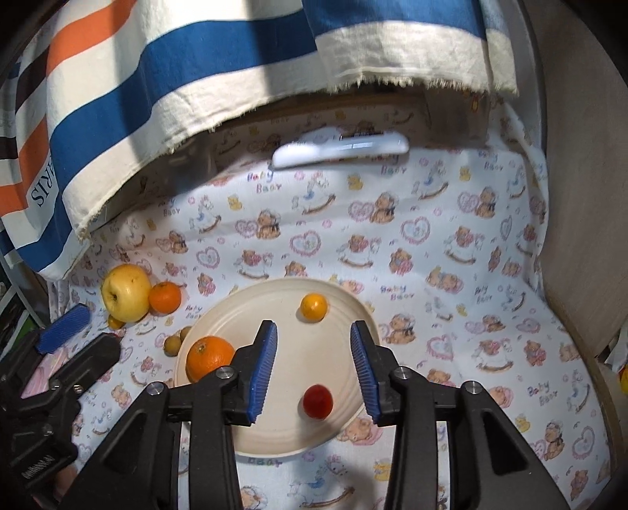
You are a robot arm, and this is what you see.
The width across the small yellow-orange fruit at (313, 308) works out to 2.8 cm.
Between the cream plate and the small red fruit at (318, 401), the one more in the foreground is the small red fruit.
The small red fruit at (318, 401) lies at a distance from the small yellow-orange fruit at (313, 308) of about 9.7 cm.
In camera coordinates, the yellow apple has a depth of 25.5 cm.
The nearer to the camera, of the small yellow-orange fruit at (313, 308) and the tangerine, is the small yellow-orange fruit.
